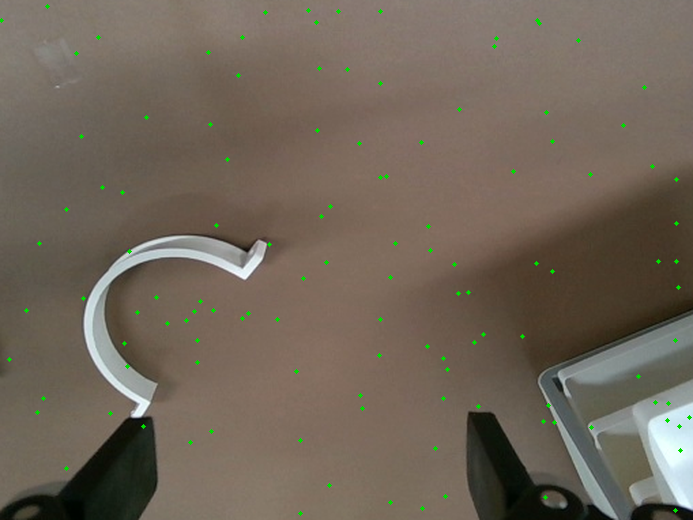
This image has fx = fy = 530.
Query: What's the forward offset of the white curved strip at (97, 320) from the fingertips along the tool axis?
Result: About 10.3 inches, forward only.
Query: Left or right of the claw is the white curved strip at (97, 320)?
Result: Left, as far as I can tell.
